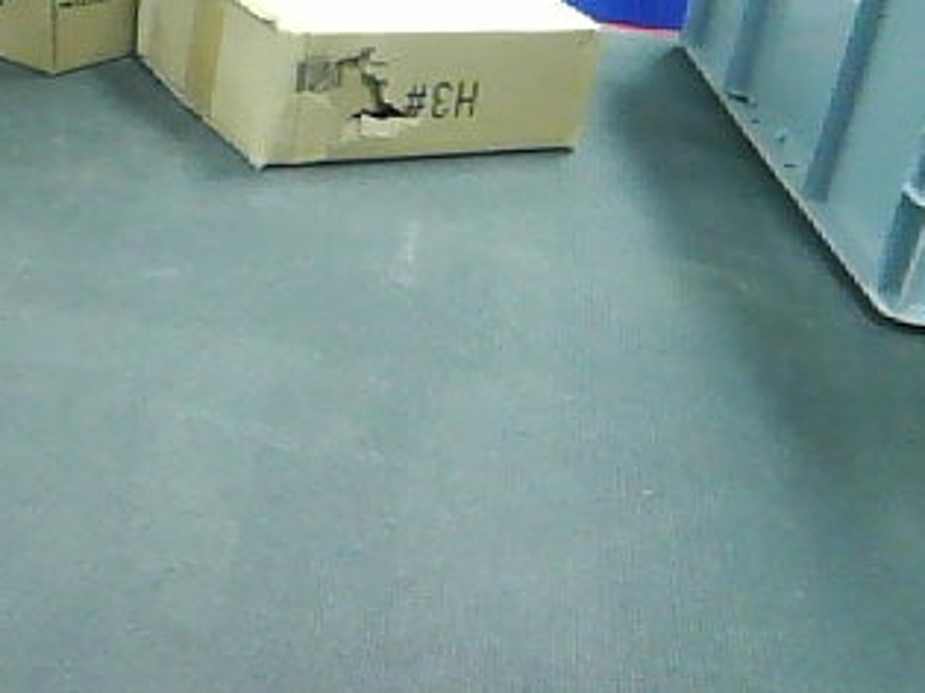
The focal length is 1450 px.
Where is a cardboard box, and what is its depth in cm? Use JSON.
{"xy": [318, 54], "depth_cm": 87.7}
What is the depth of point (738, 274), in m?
0.832
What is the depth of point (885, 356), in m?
0.758
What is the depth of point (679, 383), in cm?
71.8
